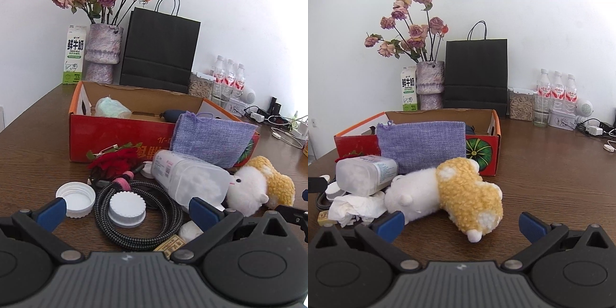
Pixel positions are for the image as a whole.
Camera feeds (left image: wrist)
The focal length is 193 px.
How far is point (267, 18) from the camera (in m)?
0.60
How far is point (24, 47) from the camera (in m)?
0.68
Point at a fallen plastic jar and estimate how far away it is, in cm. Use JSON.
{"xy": [189, 179], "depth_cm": 17.8}
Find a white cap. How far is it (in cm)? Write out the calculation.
Position in the image: (127, 207)
Edges: (108, 208), (145, 211)
Size in pixels = sqrt((145 - 108)**2 + (211 - 208)**2) = 37 px
Physical size ~ 3.7 cm
Depth = focal length * physical size / size in pixels = 193 * 3.7 / 37 = 19.3 cm
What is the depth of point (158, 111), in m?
0.48
